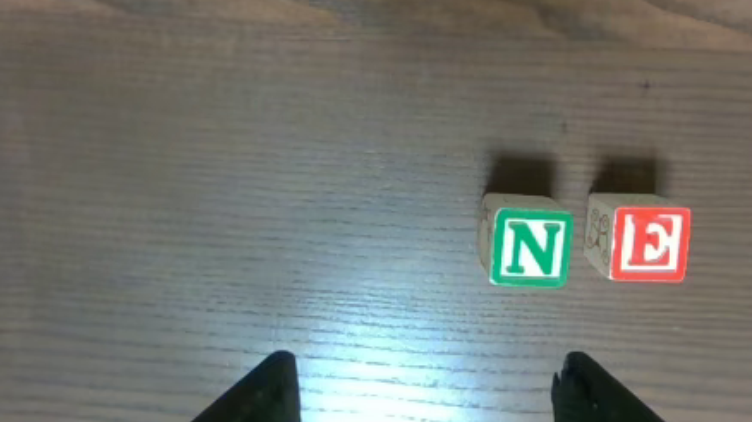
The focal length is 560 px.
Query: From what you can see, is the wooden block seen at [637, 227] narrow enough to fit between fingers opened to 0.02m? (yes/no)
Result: No.
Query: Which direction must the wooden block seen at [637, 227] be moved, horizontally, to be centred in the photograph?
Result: Left.
